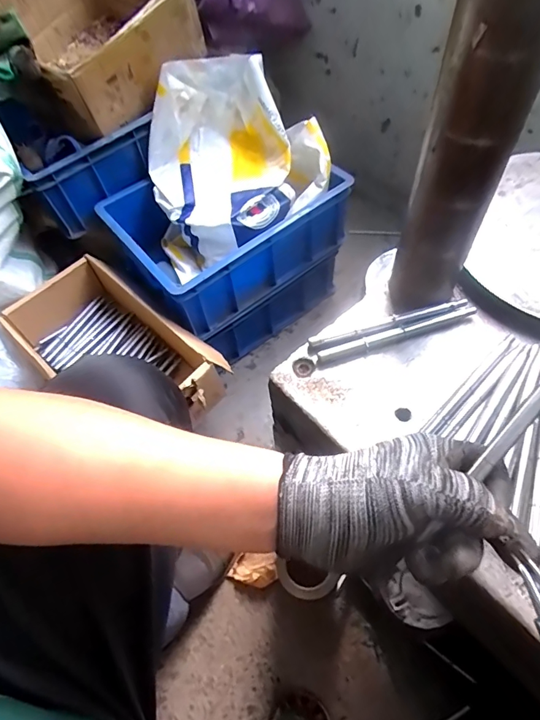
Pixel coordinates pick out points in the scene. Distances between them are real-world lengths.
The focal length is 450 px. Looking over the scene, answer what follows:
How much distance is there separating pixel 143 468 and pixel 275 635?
1.815 ft

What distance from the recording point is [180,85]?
75.6cm

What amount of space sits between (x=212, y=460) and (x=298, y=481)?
0.193 feet

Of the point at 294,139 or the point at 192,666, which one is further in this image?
the point at 294,139

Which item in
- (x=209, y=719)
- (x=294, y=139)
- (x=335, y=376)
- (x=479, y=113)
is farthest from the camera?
(x=294, y=139)

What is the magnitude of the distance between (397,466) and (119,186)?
77.5 centimetres

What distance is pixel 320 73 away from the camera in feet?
3.657

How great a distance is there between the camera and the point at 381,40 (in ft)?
3.121

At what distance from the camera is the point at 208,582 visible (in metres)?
0.697

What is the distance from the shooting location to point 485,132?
0.306 metres

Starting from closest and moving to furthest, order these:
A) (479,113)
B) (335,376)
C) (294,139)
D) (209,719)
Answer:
(479,113)
(335,376)
(209,719)
(294,139)

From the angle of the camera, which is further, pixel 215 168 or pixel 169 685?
pixel 215 168

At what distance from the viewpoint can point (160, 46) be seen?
74.8 centimetres

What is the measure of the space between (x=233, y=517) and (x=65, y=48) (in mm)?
999

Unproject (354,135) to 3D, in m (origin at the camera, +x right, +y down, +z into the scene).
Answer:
(0.219, -0.582, 1.162)

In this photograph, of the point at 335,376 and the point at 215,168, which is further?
the point at 215,168

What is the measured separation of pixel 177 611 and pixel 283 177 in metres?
0.753

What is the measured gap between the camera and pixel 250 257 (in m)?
0.764

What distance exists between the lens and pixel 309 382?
0.429 m

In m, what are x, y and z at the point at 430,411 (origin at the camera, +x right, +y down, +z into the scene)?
(0.143, 0.046, 0.398)

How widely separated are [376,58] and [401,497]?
106.0cm

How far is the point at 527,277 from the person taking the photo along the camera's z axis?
1.470ft

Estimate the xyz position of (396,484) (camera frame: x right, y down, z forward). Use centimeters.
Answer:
(6.9, 6.9, 24.6)
